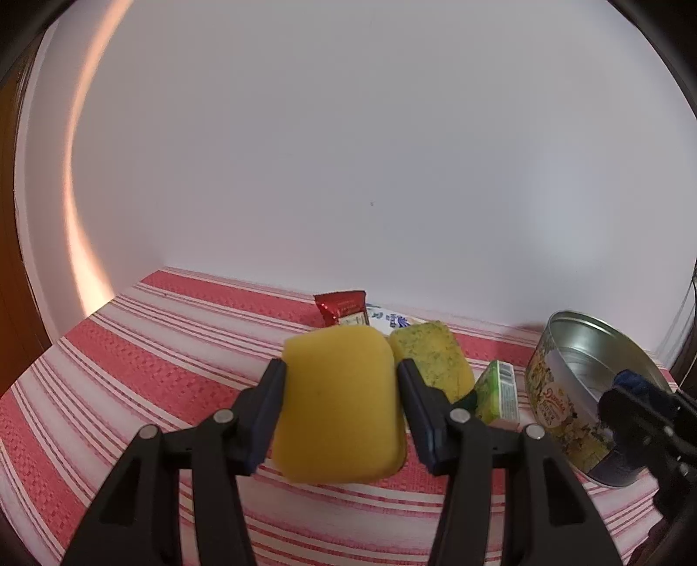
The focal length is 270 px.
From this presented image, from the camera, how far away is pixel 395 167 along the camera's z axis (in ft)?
0.987

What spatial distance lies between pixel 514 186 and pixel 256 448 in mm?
383

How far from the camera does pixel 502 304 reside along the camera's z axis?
364mm

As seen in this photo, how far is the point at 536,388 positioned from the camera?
8.98 inches

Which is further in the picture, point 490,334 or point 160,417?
point 490,334

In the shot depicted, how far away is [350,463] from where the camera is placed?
0.289 ft

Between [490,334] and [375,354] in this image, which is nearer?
[375,354]

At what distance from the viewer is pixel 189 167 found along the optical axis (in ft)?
1.066

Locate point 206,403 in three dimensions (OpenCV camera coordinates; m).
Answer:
(-0.122, 0.097, 0.201)

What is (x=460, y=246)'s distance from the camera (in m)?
0.335

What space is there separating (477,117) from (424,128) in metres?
0.075

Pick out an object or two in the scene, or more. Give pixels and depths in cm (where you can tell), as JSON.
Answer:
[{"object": "plain yellow sponge", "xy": [338, 403], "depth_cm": 9.9}, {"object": "barcode", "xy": [506, 373], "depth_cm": 19.3}, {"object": "red foil packet", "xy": [342, 307], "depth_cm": 25.8}, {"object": "yellow patterned label", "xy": [562, 405]}, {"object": "red-and-white striped tablecloth", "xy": [131, 348], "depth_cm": 23.4}, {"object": "white-and-blue packet", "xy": [394, 320]}]

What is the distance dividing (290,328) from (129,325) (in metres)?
0.225

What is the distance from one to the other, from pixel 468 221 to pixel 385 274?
13.8cm

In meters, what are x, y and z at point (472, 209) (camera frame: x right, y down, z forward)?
(0.170, -0.112, 0.308)

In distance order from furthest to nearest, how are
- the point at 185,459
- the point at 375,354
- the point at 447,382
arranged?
1. the point at 447,382
2. the point at 375,354
3. the point at 185,459

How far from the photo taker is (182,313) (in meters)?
0.312

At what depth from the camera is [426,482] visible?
6.27 inches
